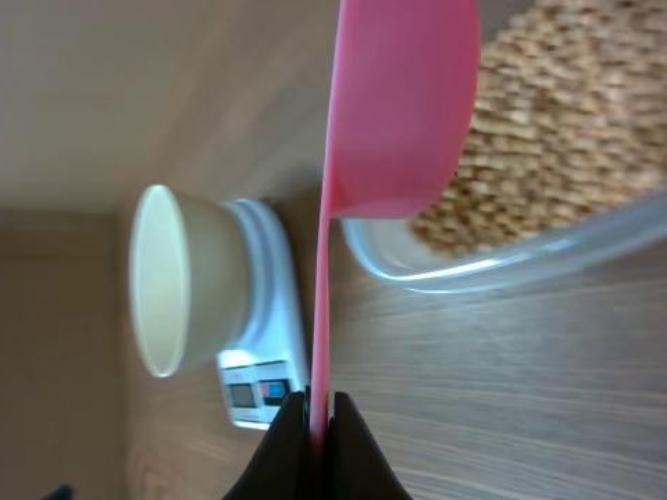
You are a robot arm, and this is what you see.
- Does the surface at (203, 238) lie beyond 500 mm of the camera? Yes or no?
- No.
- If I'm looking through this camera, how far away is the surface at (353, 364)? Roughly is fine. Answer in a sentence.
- Relative to the camera, the surface at (353, 364) sits at a depth of 331 mm.
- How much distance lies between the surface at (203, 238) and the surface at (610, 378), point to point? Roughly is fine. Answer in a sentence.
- From the surface at (203, 238) to the surface at (610, 378) it is 271 mm.
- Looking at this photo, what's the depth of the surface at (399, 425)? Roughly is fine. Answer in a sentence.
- From where the picture was taken, the surface at (399, 425) is about 293 mm away.
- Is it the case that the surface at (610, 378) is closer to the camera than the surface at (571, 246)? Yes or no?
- No.
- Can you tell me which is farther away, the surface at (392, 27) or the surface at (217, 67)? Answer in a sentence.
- Between the surface at (392, 27) and the surface at (217, 67), the object deeper in the scene is the surface at (217, 67).
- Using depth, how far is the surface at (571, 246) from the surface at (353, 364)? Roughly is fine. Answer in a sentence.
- Going straight from the surface at (571, 246) to the surface at (353, 364) covers 220 mm.
